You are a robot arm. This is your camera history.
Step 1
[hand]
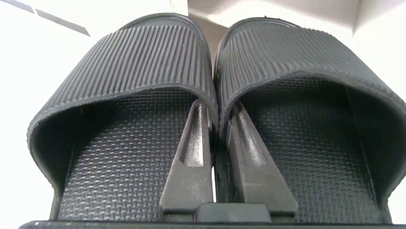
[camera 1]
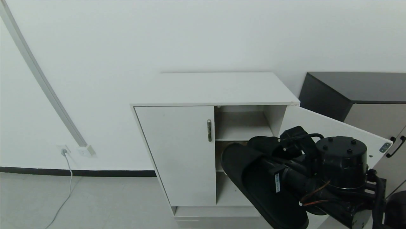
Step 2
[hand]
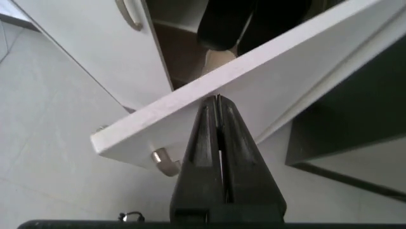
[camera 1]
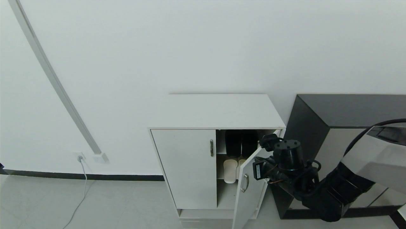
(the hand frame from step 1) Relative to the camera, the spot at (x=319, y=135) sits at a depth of 0.118 m.
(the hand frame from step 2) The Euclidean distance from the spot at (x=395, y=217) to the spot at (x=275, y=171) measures 0.514 m.
